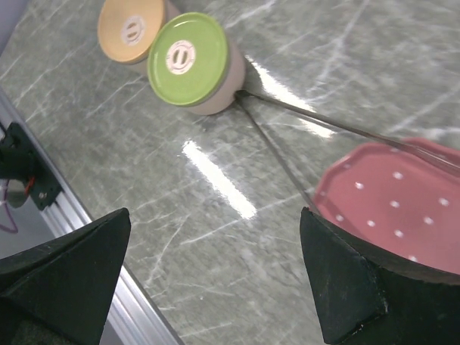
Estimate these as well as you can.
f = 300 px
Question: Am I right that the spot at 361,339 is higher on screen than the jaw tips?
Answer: No.

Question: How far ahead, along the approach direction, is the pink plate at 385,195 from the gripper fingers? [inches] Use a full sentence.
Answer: The forward offset of the pink plate at 385,195 from the gripper's fingertips along the approach axis is 4.7 inches.

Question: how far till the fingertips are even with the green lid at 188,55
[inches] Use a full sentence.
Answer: The forward distance from the fingertips along the gripper's pointing direction to the green lid at 188,55 is 10.8 inches.

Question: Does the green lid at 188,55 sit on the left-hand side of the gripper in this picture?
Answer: yes

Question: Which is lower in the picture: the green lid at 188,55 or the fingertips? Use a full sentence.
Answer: The fingertips are lower in the picture.

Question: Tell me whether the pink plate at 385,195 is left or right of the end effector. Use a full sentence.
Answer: The lateral correction needed for the pink plate at 385,195 is to the right.

